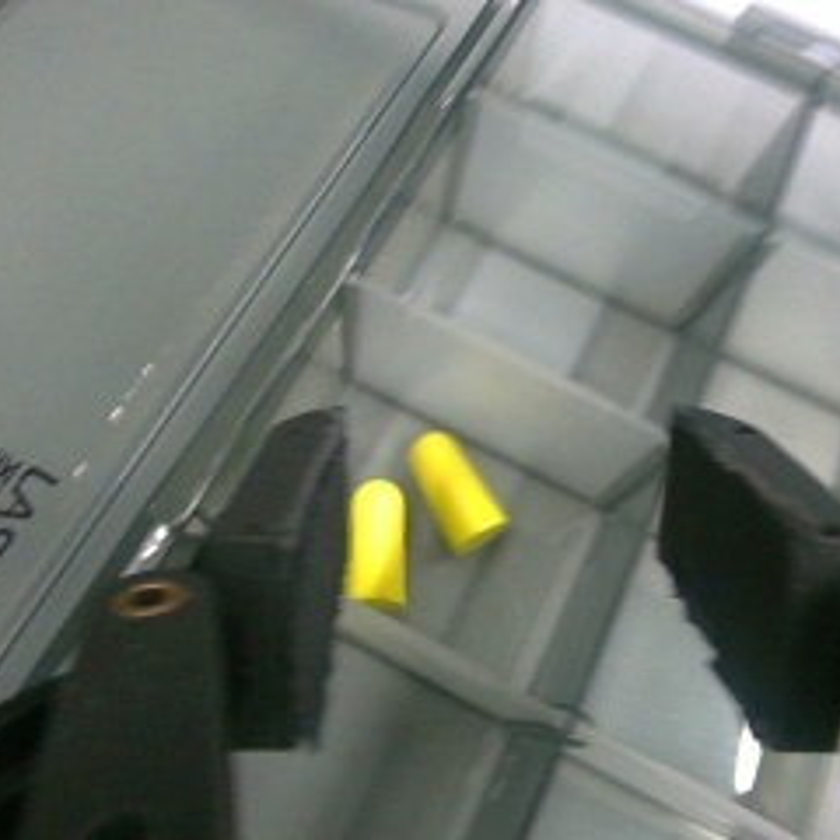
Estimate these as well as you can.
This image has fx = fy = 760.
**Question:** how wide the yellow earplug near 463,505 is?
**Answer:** 12 mm.

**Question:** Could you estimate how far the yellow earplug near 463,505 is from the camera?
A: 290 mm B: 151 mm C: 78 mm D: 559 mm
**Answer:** B

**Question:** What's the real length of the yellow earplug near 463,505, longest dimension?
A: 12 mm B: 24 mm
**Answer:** B

